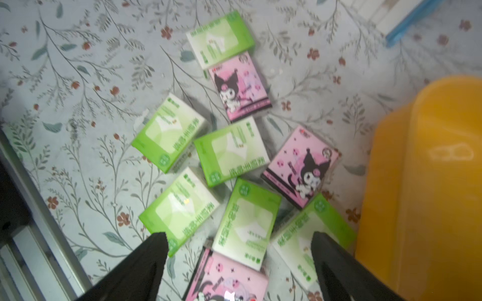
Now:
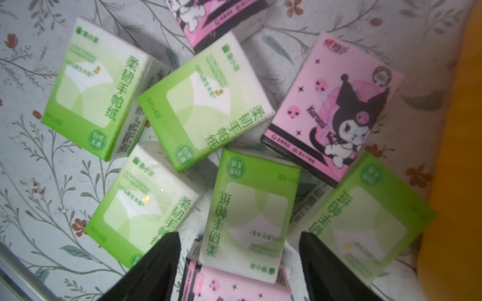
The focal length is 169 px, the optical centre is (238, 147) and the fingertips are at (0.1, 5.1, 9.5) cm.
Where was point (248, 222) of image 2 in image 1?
[248, 225]
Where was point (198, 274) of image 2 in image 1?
[210, 258]
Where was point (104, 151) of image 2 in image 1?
[166, 167]
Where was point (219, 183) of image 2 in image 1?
[233, 197]
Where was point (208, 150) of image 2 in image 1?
[229, 176]
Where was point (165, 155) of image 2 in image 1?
[202, 176]
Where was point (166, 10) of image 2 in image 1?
[215, 93]
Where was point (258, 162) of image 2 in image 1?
[258, 189]
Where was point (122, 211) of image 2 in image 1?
[169, 207]
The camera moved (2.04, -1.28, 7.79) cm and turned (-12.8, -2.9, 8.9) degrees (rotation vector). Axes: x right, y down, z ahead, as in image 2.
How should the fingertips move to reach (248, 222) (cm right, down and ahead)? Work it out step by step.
In image 1: (248, 225)
Lens distortion: small, but non-square pixels can throw off triangulation
Estimated depth ≈ 10.6 cm
Right of the camera ≈ 0.6 cm
Down from the camera ≈ 4.4 cm
Offset = (right, down, depth) - fingertips = (0.6, 4.4, 10.6) - (0.1, 5.1, 9.5) = (0.5, -0.7, 1.1) cm
Between the fingers? maybe
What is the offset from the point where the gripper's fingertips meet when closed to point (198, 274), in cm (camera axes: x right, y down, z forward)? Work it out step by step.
In image 1: (210, 258)
Lens distortion: small
Without the rotation = (210, 258) rotated by (12.8, 2.9, -8.9) degrees = (234, 212)
Disparity in y = 212 - 274 = -62 px
Pixels from centre = 212 - 147 = 65 px
Depth = (focal length · move down - pixels from centre · move ahead) / disparity = (169 · (-1.28) - 65 · 7.79) / (-62) = (-216.32 - 506.35) / (-62) = -722.67 / (-62) = 11.7 cm
Right of the camera ≈ -2.7 cm
Down from the camera ≈ 8.2 cm
Offset = (right, down, depth) - fingertips = (-2.7, 8.2, 11.7) - (0.1, 5.1, 9.5) = (-2.8, 3.1, 2.2) cm
Between the fingers? no
